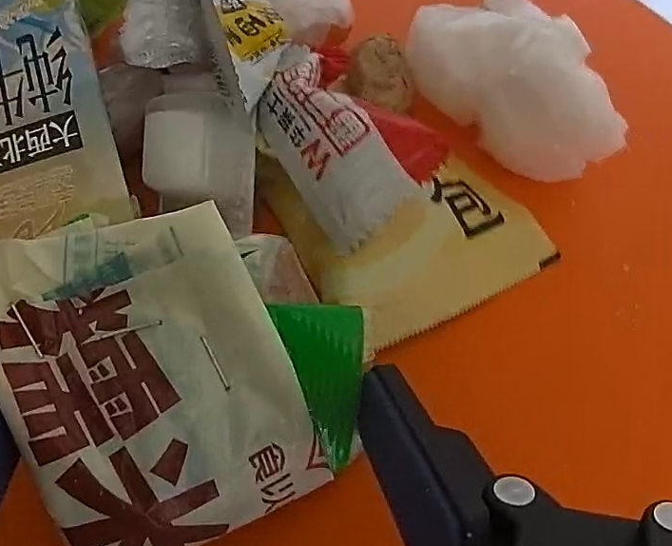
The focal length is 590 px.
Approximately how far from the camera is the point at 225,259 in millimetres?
106

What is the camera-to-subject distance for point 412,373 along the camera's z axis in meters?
0.150

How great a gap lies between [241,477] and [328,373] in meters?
0.026

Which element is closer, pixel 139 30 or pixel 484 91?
pixel 139 30

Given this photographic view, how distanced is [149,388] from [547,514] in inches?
2.79

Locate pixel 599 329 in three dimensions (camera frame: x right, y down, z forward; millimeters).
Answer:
(78, 17, 159)

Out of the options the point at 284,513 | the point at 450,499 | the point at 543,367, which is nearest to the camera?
the point at 450,499

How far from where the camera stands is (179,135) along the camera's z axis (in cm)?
14.7

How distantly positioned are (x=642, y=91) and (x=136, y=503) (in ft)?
0.788

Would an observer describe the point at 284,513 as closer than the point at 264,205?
Yes

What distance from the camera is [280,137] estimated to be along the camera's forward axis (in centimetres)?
15.8

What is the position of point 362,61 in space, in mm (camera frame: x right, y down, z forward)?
(11, -72, 195)

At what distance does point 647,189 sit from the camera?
0.622 feet

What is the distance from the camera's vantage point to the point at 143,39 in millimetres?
141

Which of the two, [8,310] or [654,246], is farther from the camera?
[654,246]

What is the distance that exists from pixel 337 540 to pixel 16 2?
0.511 feet

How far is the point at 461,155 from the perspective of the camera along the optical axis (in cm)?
18.6

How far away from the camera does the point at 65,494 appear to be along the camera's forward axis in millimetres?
92

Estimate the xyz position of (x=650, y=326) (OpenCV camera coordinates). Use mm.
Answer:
(97, 18, 160)

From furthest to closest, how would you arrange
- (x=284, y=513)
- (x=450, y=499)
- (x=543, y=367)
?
(x=543, y=367), (x=284, y=513), (x=450, y=499)

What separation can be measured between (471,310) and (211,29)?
10.4 centimetres

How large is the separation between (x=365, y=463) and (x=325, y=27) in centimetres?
14.0

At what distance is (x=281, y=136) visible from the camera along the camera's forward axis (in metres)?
0.158
